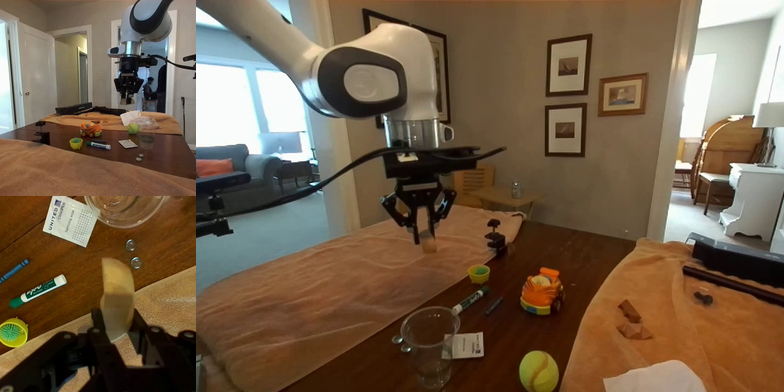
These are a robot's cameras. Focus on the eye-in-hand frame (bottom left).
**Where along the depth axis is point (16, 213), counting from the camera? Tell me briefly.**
The z-distance from the camera to point (16, 213) is 12.8 inches.

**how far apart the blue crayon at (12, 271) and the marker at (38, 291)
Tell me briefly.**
The 3D distance between the blue crayon at (12, 271) and the marker at (38, 291) comes to 2.3 inches.

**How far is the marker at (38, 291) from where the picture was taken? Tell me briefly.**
In this image, the depth of the marker at (38, 291) is roughly 14.4 inches.

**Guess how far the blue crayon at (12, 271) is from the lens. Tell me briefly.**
The blue crayon at (12, 271) sits 14.1 inches from the camera.

